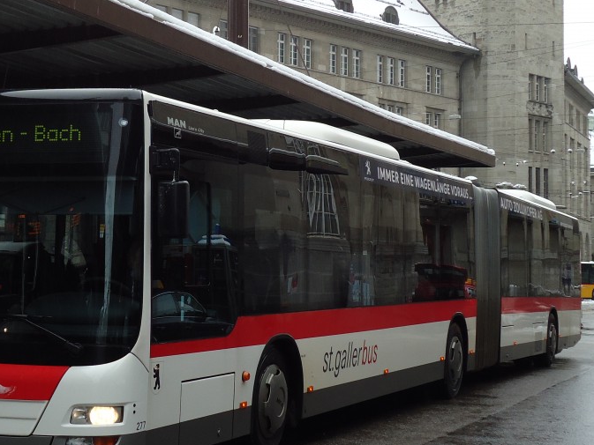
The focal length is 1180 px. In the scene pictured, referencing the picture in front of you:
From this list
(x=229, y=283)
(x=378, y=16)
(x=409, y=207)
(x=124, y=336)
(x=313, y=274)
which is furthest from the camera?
(x=378, y=16)

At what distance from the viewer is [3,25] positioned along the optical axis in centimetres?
1134

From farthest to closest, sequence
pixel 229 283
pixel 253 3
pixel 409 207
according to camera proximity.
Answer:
pixel 253 3 → pixel 409 207 → pixel 229 283

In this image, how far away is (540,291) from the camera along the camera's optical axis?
65.0 ft

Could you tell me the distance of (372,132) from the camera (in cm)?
1720

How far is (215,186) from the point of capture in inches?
349

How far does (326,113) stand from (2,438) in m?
8.90

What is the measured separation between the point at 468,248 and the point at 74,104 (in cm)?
876

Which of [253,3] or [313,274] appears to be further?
[253,3]

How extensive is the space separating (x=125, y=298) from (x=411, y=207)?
6.34m

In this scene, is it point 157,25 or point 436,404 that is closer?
point 157,25

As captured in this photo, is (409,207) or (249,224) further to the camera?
(409,207)

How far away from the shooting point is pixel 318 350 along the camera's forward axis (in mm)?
10617

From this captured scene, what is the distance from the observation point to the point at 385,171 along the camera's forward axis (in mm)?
12540

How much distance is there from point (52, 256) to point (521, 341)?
12071mm

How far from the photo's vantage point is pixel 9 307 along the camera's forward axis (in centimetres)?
761

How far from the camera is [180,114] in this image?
27.6 ft

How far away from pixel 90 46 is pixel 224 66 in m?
1.44

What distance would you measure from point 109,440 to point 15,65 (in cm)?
674

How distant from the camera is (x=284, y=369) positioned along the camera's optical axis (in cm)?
1011

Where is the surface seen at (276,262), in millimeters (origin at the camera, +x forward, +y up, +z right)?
(9751, -328, -169)

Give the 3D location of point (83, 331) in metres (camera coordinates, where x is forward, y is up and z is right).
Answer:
(7.55, -0.71, -1.38)

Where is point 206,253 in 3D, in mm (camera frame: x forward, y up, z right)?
(8595, -226, -665)
